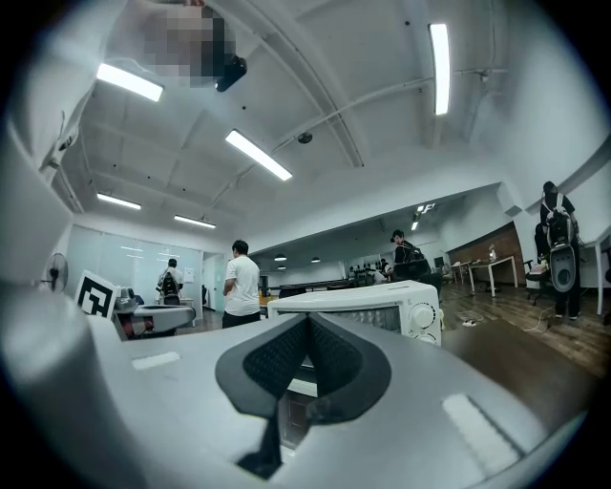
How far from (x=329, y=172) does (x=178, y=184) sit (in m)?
3.69

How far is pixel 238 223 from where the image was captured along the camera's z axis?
181.86 inches

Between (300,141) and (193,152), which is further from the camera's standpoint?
(193,152)

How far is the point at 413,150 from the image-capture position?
2.19 metres

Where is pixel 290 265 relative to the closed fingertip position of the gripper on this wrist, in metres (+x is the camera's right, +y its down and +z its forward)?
(-0.562, 0.740, 4.695)

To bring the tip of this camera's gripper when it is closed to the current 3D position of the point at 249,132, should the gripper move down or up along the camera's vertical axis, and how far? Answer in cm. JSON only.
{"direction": "up", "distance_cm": 186.6}

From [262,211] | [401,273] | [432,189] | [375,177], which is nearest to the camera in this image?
[401,273]

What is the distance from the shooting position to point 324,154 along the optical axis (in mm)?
2560

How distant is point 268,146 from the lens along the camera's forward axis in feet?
7.41

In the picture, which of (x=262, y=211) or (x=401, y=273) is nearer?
(x=401, y=273)

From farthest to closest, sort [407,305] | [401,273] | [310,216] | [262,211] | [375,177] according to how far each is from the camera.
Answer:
[262,211] > [310,216] > [375,177] > [401,273] > [407,305]

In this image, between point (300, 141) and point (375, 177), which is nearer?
point (300, 141)

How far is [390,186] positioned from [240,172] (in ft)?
10.00

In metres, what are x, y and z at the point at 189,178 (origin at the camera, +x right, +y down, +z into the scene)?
(-2.696, -1.474, 2.576)

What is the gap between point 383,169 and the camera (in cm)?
249.9

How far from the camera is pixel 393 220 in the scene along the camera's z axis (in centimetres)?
392.2

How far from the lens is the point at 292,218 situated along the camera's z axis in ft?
11.30

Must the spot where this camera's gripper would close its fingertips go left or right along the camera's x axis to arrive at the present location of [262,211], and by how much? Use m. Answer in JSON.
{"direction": "left", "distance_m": 1.319}

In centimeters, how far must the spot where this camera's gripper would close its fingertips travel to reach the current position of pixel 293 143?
284.7

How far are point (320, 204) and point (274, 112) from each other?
1.97m

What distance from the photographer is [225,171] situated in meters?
2.67

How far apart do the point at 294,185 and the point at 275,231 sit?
1.26 meters

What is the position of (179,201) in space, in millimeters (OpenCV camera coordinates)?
(-3635, -1176, 3182)

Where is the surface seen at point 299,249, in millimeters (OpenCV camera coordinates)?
(-276, 241, 4793)

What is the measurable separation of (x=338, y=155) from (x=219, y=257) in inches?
200.38

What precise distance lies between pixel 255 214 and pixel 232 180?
1.41 meters

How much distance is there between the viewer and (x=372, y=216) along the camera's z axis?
8.351 feet
